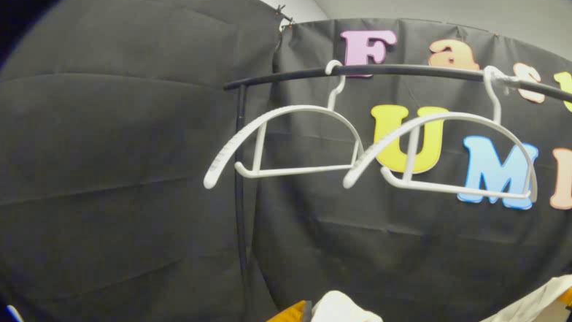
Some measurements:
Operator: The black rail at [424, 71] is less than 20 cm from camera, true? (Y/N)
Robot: N
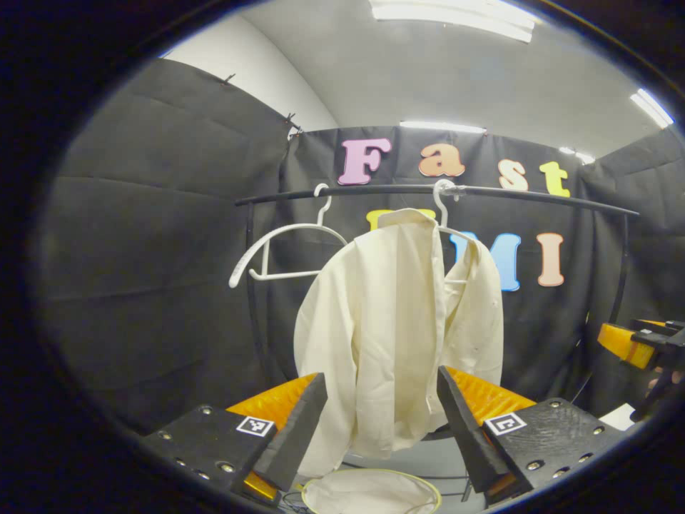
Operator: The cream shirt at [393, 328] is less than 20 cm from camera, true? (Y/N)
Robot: N
